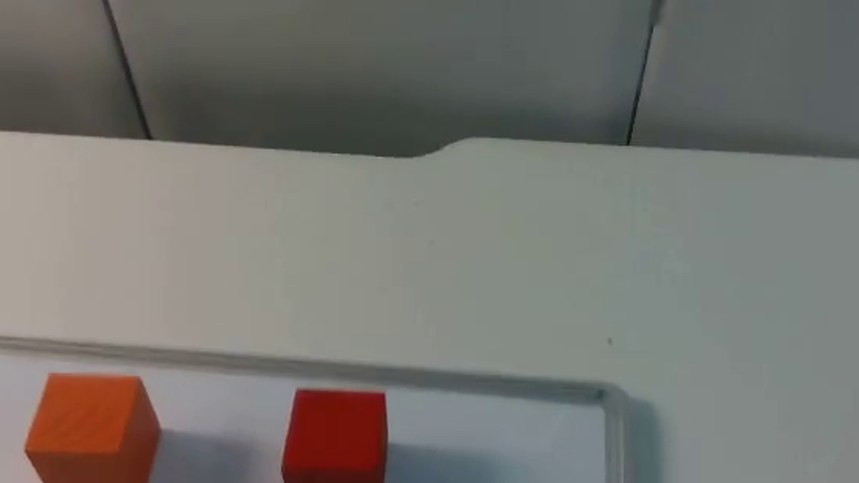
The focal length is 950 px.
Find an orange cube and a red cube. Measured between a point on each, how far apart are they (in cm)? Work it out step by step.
Orange cube: pixel (93, 435), depth ≈ 49.6 cm
Red cube: pixel (338, 447), depth ≈ 49.7 cm
Gap in the image plane ≈ 12.5 cm
Depth gap = 49.7 − 49.6 = 0.1 cm
Straight-line distance = √(gap in the image plane² + depth gap²) = √(12.5² + 0.1²) = 12.5 cm
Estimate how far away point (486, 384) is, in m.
0.59
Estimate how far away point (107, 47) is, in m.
0.76
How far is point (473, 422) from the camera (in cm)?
57.5
